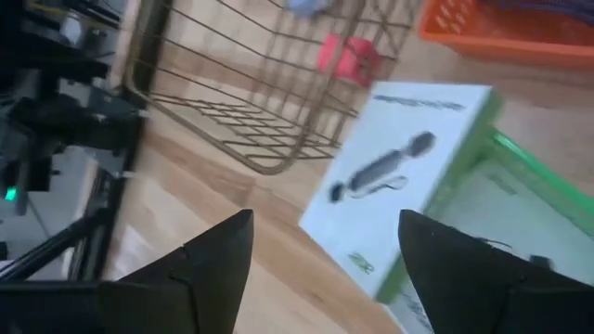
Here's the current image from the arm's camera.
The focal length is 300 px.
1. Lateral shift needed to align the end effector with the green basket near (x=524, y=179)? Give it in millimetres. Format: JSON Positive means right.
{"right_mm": 125}
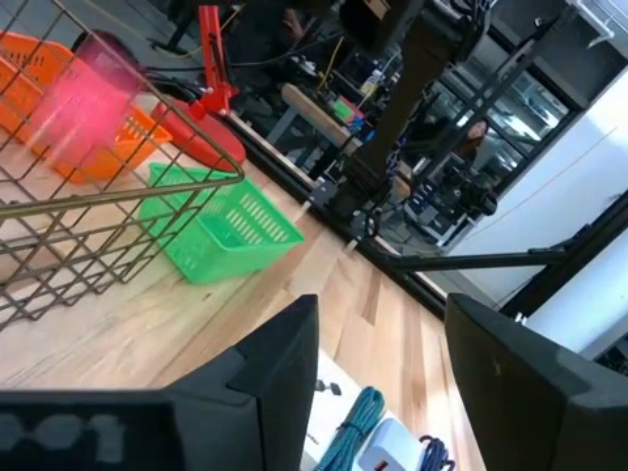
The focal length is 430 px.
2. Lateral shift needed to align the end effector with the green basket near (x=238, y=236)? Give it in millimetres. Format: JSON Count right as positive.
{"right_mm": -141}
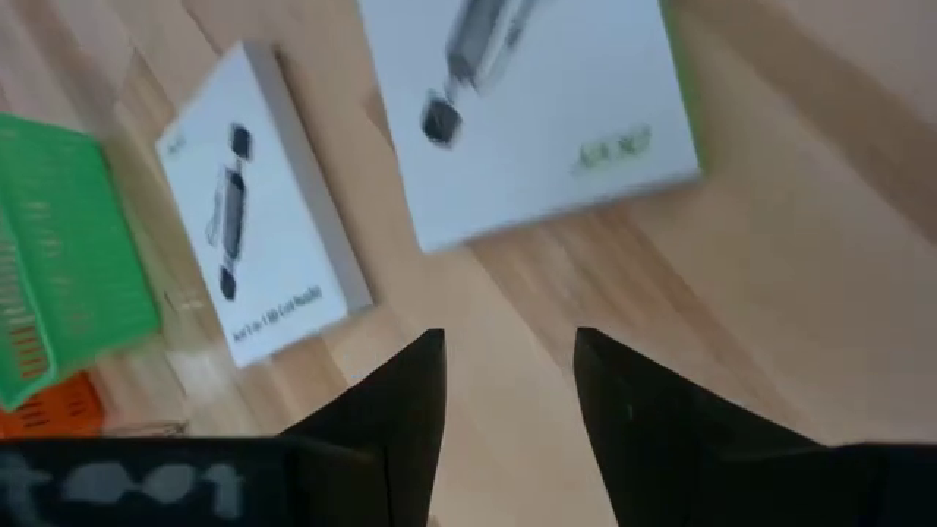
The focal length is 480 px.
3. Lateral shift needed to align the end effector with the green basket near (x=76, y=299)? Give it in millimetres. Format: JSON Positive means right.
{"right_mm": -218}
